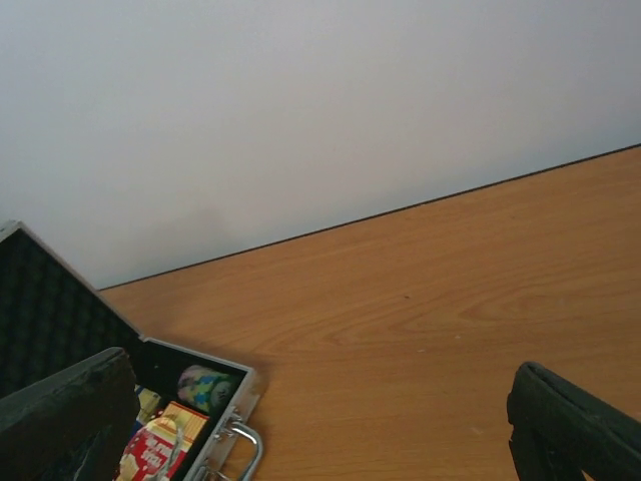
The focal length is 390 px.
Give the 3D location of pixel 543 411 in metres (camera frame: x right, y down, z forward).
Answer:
(0.047, 0.036, 0.081)

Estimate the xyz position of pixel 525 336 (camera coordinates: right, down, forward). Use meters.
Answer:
(0.176, 0.084, 0.333)

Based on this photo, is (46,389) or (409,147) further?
(409,147)

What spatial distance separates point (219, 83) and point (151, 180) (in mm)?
206

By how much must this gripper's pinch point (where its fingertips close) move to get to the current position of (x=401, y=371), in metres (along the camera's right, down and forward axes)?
(0.073, 0.089, 0.264)

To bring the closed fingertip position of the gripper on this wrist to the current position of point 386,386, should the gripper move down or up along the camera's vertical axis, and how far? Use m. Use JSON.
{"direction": "down", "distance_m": 0.101}

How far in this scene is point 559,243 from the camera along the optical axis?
0.389 m

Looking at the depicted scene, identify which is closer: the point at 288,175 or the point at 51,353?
the point at 51,353

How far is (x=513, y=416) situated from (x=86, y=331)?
489 mm

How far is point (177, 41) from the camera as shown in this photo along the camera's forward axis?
455 millimetres

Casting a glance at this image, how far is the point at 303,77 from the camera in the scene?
464mm

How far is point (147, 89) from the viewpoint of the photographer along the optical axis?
501mm

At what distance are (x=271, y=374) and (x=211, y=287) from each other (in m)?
0.226

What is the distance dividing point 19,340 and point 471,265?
18.86 inches

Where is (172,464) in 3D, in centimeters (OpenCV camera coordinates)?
(-13.3, 20.4, 35.0)

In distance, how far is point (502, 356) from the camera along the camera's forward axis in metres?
0.328

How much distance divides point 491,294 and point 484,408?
115 mm

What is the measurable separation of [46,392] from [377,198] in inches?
20.58

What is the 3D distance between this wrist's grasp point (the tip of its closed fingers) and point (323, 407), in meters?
0.297

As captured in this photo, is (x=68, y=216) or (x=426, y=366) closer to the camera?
(x=426, y=366)

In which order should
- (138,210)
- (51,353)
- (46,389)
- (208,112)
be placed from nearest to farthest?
(46,389) < (51,353) < (208,112) < (138,210)

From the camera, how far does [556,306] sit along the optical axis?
34.1 cm

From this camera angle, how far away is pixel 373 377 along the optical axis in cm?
36.7

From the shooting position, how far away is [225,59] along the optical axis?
462mm

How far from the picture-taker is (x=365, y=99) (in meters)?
0.472

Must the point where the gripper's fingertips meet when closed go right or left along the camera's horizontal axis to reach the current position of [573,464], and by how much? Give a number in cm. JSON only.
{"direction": "right", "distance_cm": 4.6}

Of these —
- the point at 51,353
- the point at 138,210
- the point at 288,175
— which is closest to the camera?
the point at 51,353
